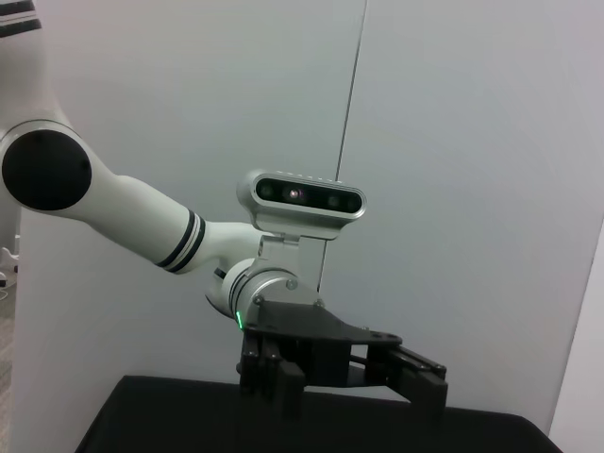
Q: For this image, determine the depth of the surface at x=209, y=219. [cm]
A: I'd say 72.7 cm.
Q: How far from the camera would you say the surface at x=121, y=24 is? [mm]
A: Around 677 mm.
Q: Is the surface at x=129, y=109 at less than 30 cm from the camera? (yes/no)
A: no
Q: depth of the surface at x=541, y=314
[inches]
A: It's 31.1 in away.
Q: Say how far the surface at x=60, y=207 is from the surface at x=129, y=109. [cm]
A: That's roughly 34.5 cm.
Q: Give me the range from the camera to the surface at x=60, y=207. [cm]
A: About 38.0 cm from the camera.
